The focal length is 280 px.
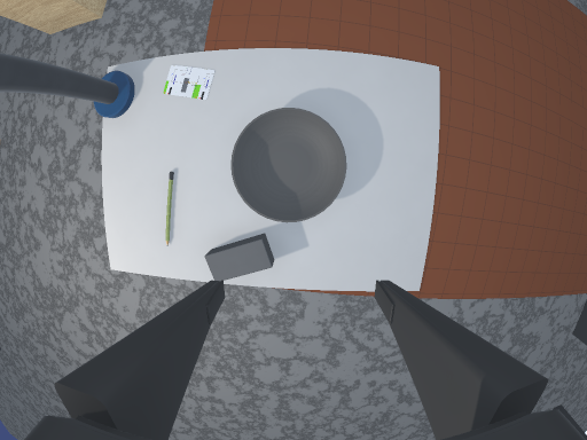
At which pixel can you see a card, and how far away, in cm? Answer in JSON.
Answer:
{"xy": [188, 81], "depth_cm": 42.0}

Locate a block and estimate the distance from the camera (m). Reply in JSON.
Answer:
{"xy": [240, 258], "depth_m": 0.441}

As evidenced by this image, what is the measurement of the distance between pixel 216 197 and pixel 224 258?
0.335 ft

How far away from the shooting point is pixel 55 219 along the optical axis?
3.720ft

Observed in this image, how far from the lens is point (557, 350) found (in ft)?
4.030

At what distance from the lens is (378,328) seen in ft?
3.889

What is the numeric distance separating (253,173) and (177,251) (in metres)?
0.202

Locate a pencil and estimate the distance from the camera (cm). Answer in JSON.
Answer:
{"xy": [169, 206], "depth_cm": 45.9}

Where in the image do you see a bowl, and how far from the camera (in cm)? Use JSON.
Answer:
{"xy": [288, 165], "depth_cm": 44.3}

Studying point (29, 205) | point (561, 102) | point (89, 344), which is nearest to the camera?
point (561, 102)

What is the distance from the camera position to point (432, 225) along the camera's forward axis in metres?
0.461

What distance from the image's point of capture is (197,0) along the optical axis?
908 mm

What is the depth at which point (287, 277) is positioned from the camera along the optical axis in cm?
48.7

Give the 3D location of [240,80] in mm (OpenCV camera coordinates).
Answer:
(-87, -227, 419)

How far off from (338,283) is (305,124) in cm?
27.4

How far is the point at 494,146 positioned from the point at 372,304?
2.922ft

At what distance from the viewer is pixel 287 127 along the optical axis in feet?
1.390

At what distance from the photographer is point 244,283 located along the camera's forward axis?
492mm

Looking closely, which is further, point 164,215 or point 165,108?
point 164,215

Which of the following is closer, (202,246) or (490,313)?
(202,246)

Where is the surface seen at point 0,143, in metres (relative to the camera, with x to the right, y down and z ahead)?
(-1.840, -0.479, 1.051)
